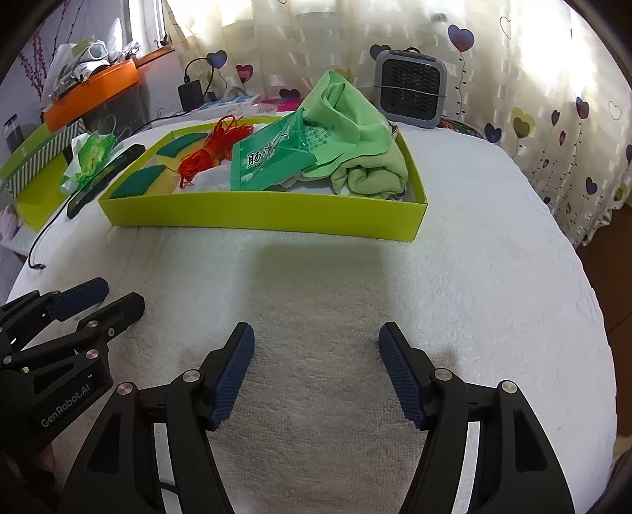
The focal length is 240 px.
Q1. Quick one: depth of pixel (192, 302), in cm?
A1. about 13.5 cm

Q2. Would you say pixel (396, 203) lies more than 20 cm from where the camera is?
A2. nope

Q3. So how far away from us is pixel (170, 152) in this picture, in cm?
A3. about 20.7 cm

Q4. Pixel (170, 152) to pixel (351, 231), how far, in cm?
A4. about 21.2 cm

